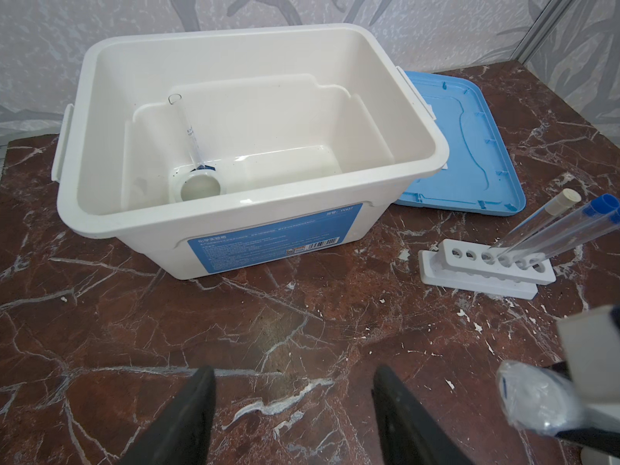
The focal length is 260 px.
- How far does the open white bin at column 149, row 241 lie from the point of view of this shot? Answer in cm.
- 21.7cm or so.
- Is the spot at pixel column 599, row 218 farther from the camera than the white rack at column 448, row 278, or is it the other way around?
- The more distant is the white rack at column 448, row 278.
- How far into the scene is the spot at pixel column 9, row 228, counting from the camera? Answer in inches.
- That's 13.1in.
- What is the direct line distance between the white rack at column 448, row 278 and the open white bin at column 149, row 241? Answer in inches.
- Straight line: 14.3in.
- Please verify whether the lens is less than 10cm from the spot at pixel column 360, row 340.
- No.
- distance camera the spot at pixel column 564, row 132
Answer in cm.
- Approximately 57.9cm.
